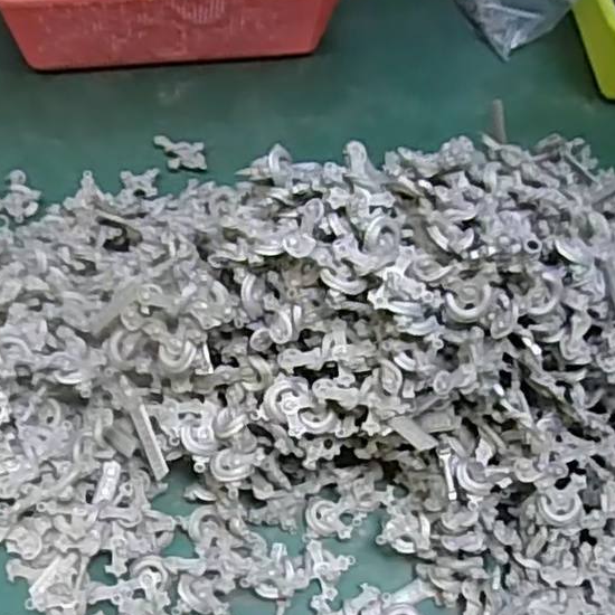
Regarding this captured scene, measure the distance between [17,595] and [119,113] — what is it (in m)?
0.40

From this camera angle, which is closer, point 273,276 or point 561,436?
point 273,276

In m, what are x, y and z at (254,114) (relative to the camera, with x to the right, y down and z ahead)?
(-0.044, -0.149, 0.661)

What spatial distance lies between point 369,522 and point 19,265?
25.9 centimetres

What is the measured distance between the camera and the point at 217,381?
15.63 inches

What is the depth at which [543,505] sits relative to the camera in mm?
399

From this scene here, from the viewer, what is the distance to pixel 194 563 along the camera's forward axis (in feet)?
1.25

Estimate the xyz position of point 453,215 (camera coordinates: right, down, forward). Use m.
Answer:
(0.069, -0.040, 0.377)

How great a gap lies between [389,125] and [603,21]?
200 mm

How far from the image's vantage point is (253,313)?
385 mm

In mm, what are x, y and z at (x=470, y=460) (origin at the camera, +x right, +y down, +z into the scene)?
(89, 85, 403)

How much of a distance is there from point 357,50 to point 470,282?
1.426 ft

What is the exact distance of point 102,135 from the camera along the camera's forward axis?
2.024 feet

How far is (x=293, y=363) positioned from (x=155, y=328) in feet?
0.24

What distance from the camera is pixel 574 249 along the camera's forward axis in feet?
1.28

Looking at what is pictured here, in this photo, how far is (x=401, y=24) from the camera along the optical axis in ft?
2.57

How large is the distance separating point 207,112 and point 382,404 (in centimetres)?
36.0

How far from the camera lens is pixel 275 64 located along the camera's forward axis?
2.346 feet

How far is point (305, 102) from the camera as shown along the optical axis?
2.245 ft
